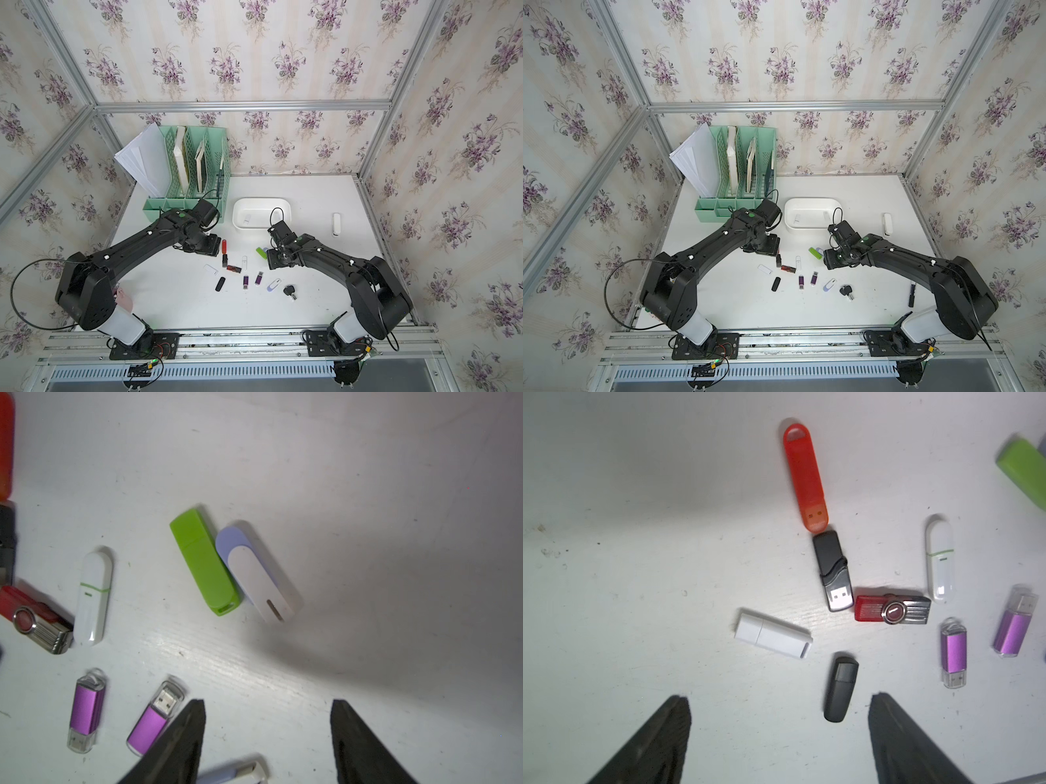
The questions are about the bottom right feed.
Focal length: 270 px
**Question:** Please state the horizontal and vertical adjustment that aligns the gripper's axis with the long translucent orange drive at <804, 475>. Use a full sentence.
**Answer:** The sideways and vertical offset from the gripper's axis to the long translucent orange drive at <804, 475> is 0.5 inches to the right and 2.2 inches up.

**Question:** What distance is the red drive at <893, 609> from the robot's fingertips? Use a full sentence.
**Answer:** The gap between the jaw tips and the red drive at <893, 609> is about 4.8 inches.

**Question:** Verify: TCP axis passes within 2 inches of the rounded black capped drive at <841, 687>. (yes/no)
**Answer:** No.

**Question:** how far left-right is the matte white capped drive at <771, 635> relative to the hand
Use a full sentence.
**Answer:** The horizontal offset in the image from the tool tip to the matte white capped drive at <771, 635> is 0.3 inches to the left.

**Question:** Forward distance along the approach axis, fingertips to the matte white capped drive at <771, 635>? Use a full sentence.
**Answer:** Looking down the gripper's axis, the fingertips are behind the matte white capped drive at <771, 635> by 3.3 inches.

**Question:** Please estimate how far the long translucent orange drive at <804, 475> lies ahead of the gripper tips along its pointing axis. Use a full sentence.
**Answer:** The forward distance from the fingertips along the gripper's pointing direction to the long translucent orange drive at <804, 475> is 4.2 inches.

